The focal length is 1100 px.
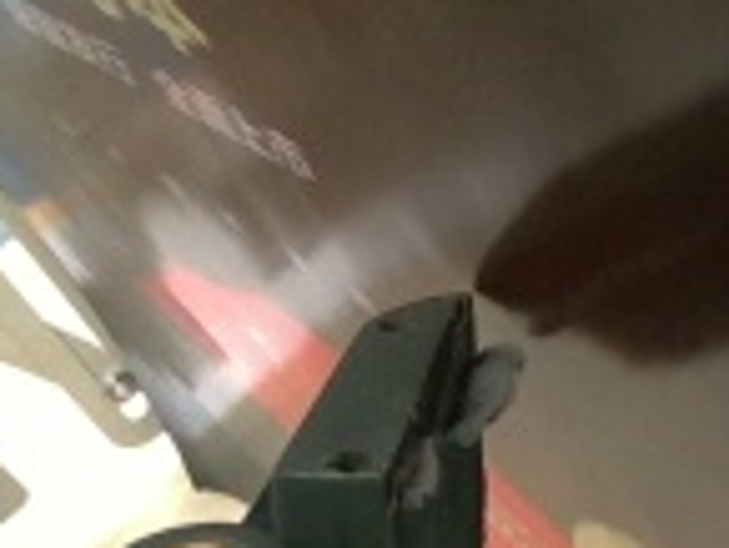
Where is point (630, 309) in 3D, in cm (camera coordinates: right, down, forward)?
(2.5, 0.3, 10.1)

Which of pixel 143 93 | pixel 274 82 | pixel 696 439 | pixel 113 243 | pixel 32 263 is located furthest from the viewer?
pixel 32 263

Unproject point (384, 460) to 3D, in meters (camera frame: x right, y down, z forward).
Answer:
(0.002, 0.014, 0.083)

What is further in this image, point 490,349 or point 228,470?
point 228,470

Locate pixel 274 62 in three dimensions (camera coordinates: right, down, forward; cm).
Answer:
(-0.9, -2.3, 12.9)

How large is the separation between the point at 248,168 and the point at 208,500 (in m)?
0.18

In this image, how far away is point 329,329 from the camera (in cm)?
17.1

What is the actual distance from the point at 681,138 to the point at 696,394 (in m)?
0.03

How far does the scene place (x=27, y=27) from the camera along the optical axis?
0.601ft

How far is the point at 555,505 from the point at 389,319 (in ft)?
0.17

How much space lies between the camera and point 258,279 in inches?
7.09

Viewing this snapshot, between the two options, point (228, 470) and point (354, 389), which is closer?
point (354, 389)

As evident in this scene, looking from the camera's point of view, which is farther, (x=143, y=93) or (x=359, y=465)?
(x=143, y=93)

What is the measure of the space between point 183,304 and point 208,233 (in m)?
0.04

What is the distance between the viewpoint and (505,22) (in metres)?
0.09

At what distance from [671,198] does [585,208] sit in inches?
0.47

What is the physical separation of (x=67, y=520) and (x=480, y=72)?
0.26m

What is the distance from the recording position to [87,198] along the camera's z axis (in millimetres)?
223

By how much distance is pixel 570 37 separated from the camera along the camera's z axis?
0.279 ft

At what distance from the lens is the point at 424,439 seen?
0.09m

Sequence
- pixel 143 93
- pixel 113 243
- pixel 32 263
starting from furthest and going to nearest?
pixel 32 263
pixel 113 243
pixel 143 93

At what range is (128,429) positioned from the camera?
315mm

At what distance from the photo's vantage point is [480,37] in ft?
0.31
